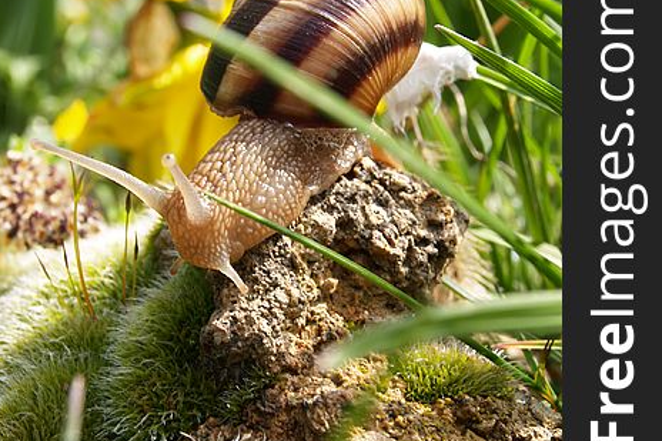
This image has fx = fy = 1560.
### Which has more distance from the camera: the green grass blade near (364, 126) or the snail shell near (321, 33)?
The snail shell

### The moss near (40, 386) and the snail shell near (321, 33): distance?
6.8 centimeters

